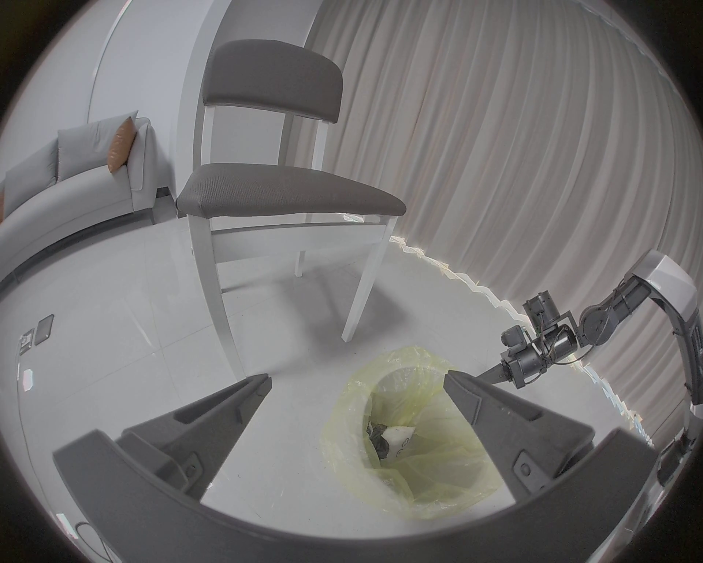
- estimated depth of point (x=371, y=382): 25.5 cm
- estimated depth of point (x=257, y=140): 162.9 cm
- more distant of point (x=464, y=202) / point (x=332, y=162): Point (x=332, y=162)
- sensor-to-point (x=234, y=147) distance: 149.5 cm
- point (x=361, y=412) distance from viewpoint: 21.7 cm
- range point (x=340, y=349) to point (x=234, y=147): 218.3 cm
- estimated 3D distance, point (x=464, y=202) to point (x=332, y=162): 119.4 cm
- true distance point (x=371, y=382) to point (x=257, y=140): 242.2 cm
